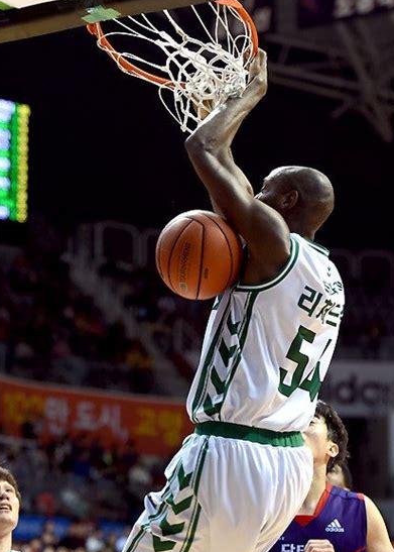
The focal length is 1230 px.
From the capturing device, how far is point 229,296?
14.5ft

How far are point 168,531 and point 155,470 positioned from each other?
15158 mm

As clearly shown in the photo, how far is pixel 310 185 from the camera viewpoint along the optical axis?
453 cm

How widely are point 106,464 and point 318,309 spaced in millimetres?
14278

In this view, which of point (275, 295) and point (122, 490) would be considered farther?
point (122, 490)

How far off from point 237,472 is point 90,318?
17.4 m

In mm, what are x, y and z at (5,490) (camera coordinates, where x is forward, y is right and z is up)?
(5467, -852, -955)

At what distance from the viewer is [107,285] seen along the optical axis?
73.3 ft

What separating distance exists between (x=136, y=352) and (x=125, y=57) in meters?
15.9

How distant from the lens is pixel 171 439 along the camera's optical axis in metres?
19.9

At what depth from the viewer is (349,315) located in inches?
944

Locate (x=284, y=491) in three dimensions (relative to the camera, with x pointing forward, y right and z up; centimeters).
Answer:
(425, 30, -74)

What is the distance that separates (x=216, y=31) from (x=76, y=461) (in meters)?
13.4

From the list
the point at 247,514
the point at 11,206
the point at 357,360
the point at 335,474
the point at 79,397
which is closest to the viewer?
the point at 247,514

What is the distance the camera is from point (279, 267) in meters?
4.34

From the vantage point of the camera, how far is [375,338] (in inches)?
917

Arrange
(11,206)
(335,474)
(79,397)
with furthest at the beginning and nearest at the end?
(79,397)
(11,206)
(335,474)

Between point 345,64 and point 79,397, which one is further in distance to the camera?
point 345,64

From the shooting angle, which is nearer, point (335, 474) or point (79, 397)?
point (335, 474)

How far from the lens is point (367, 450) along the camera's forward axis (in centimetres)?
2338

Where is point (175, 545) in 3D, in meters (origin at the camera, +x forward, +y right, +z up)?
(4.19, -0.07, -0.92)

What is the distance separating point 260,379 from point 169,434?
51.8 feet

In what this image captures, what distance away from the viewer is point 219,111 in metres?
4.49
